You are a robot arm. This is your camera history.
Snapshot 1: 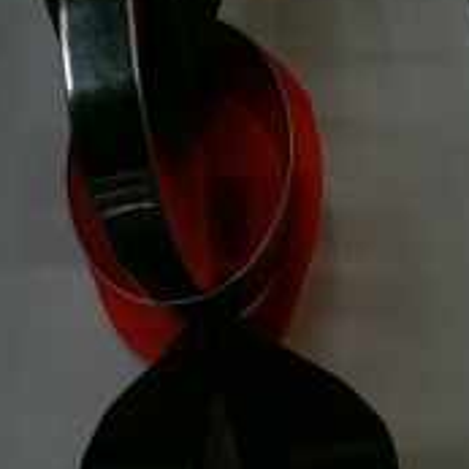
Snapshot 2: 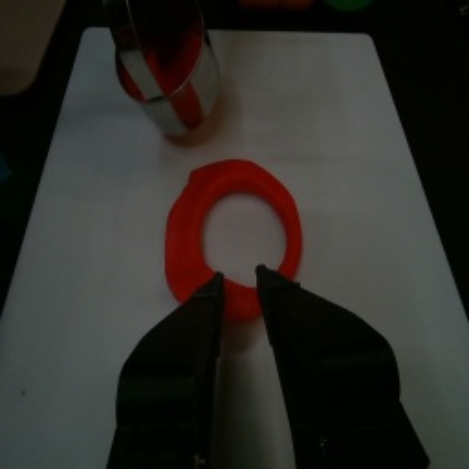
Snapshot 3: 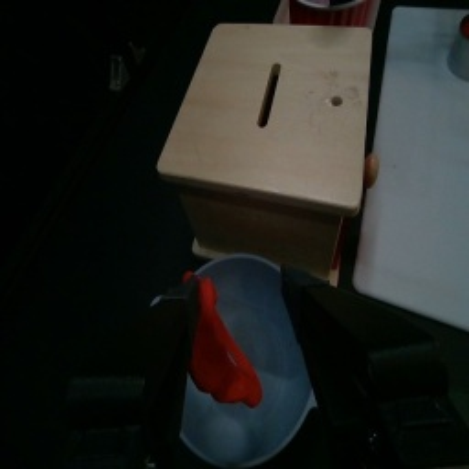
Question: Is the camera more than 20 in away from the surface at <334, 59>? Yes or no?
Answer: no

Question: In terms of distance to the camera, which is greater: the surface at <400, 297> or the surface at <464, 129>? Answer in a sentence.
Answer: Comparing how far the surface at <400, 297> and the surface at <464, 129> are from the camera, the farther is the surface at <464, 129>.

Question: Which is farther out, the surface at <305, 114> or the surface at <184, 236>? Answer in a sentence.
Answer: Between the surface at <305, 114> and the surface at <184, 236>, the more distant from the lens is the surface at <184, 236>.

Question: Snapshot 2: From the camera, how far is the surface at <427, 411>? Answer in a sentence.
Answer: The surface at <427, 411> appears at a camera distance of 5.5 in.

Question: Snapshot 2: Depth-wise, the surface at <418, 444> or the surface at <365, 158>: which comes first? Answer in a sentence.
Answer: Of the surface at <418, 444> and the surface at <365, 158>, the shallower in depth is the surface at <418, 444>.

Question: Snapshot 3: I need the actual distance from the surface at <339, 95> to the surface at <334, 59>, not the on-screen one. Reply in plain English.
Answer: Straight-line distance, the surface at <339, 95> to the surface at <334, 59>: 1.6 in.

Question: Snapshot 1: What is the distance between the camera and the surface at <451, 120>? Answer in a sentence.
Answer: The picture puts the surface at <451, 120> at a depth of 7.9 in.

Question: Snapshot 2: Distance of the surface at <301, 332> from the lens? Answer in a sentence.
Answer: The camera sees the surface at <301, 332> at a depth of 3.3 in.

